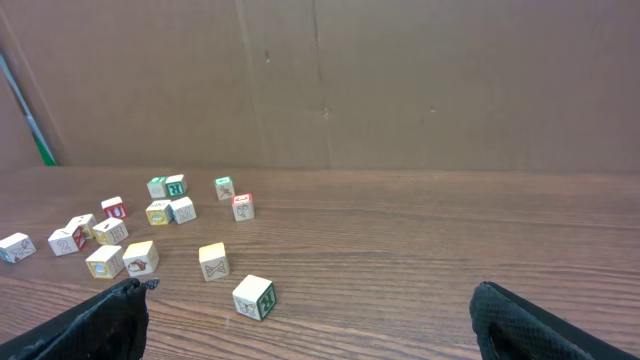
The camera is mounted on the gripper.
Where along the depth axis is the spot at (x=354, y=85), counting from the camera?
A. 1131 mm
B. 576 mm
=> B
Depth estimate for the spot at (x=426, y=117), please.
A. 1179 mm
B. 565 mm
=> B
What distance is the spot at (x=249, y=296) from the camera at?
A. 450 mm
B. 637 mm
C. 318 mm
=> C
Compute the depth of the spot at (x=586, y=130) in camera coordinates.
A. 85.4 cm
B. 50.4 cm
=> B
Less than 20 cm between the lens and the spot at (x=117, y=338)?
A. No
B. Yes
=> B
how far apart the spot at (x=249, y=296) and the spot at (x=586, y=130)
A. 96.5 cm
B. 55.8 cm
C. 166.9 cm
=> B
